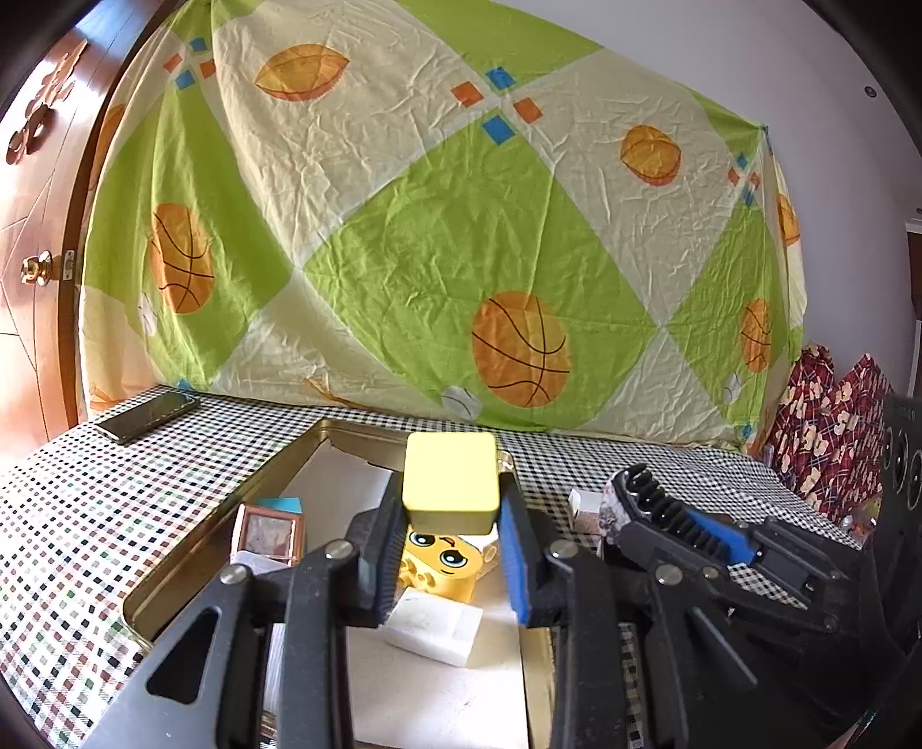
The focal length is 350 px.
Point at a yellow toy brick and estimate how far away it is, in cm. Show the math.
Location: (449, 469)
Endpoints: (450, 432), (450, 533)
Size in the image = 533 − 432 = 101 px
Physical size ≈ 3.3 cm
Distance from the camera = focal length × physical size ÷ size in the image = 350 × 3.3 ÷ 101 = 11.4 cm
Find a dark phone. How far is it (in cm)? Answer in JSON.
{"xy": [148, 414], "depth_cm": 32.9}
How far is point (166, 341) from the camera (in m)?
0.392
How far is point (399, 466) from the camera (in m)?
0.347
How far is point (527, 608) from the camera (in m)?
0.065
